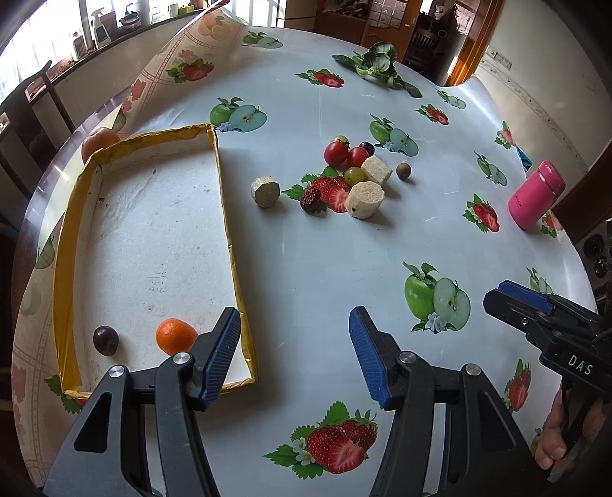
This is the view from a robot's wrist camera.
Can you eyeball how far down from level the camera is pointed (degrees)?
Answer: 61°
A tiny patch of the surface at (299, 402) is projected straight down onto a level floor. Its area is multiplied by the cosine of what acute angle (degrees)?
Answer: 0°
